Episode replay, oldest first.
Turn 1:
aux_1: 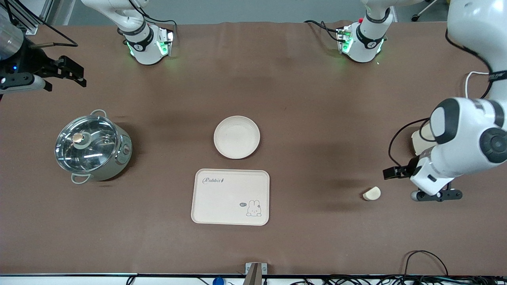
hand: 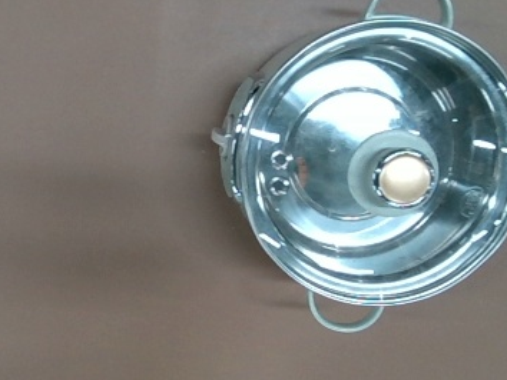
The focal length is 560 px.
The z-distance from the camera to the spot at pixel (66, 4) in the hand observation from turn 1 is 553 mm.
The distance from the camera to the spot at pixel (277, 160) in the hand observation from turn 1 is 447 mm.
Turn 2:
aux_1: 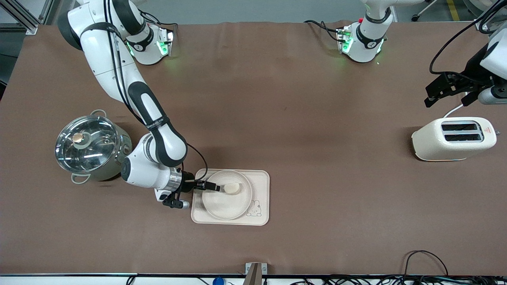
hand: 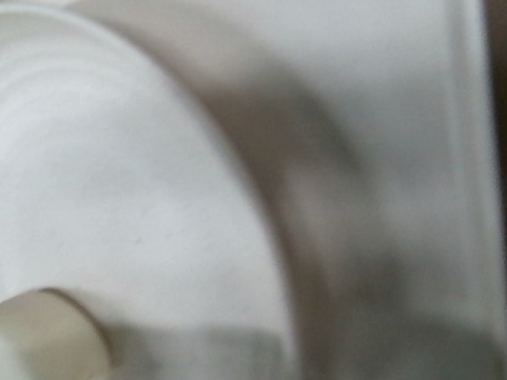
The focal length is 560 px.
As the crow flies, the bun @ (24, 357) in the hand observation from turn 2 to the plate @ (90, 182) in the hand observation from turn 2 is 62 mm.
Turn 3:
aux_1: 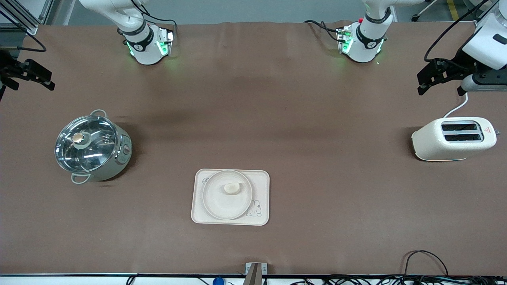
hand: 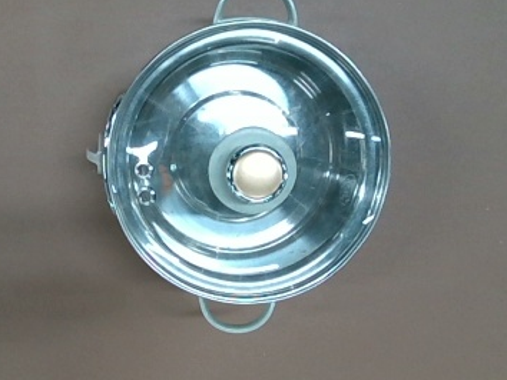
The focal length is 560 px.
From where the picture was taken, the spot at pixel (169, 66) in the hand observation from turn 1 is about 571 mm away.
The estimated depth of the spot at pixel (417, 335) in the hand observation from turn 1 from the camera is 641 mm.
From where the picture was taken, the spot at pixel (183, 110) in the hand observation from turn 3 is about 539 mm away.
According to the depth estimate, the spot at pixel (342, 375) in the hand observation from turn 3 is 647 mm from the camera.
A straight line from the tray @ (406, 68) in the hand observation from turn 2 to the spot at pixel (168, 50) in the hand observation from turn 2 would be 70 mm long.
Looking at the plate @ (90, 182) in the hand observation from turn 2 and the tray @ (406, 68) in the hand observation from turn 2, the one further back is the plate.
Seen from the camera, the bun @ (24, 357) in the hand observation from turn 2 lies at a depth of 171 mm.
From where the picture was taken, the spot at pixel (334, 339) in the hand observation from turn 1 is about 635 mm away.
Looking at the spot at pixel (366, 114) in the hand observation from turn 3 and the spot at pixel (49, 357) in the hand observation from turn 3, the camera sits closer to the spot at pixel (366, 114) in the hand observation from turn 3.
